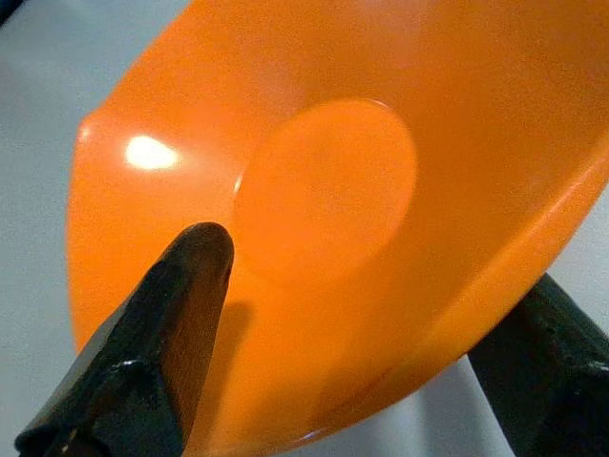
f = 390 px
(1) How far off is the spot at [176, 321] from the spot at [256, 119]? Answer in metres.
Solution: About 0.129 metres.
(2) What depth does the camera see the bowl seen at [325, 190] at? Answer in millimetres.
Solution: About 146 millimetres.
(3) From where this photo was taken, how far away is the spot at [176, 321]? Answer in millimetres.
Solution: About 65 millimetres.
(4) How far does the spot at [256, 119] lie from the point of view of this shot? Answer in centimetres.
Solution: About 17.6 centimetres.
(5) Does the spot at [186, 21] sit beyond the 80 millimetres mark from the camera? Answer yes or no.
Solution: Yes.
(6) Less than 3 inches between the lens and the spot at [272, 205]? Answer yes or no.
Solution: No.
